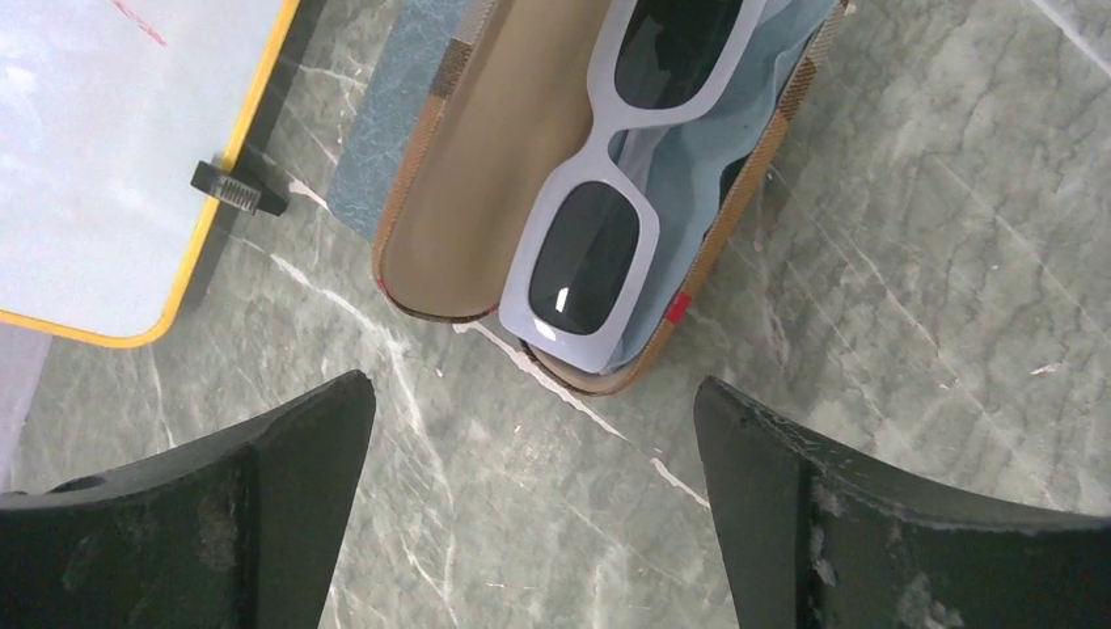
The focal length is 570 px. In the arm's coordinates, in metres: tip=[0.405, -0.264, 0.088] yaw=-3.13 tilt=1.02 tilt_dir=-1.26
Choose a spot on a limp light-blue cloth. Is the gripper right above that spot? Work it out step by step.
Limp light-blue cloth: at (708, 143)
Where the gripper would land: (591, 378)
Error right in the image ≈ 0.040 m
Error up in the image ≈ 0.073 m
Image right, in the arm's axes = (cos(yaw), sin(yaw)) = (cos(-3.13), sin(-3.13)) = (-1.000, -0.012)
Image up, in the arm's axes = (-sin(yaw), cos(yaw)) = (0.012, -1.000)
Move = error right * image right + error up * image up = 0.040 * (-1.000, -0.012) + 0.073 * (0.012, -1.000) = (-0.039, -0.073) m
Goal = tip + move = (0.405, -0.264) + (-0.039, -0.073) = (0.366, -0.337) m
Length of the move = sqrt((-0.039)^2 + (-0.073)^2) = 0.083 m
Lined up (within 0.02 m)? 0.083 >= 0.02, so no
